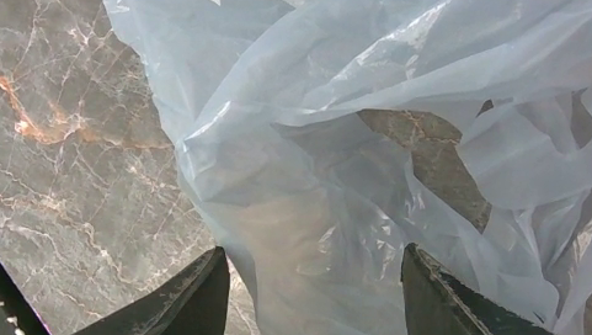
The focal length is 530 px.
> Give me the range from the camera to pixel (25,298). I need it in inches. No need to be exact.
9
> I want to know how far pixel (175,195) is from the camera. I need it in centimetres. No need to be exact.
21
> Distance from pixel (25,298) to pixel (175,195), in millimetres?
76
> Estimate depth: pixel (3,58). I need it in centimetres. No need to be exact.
25
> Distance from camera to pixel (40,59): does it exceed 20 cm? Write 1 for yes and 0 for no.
1
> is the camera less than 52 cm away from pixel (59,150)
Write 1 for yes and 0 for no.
1
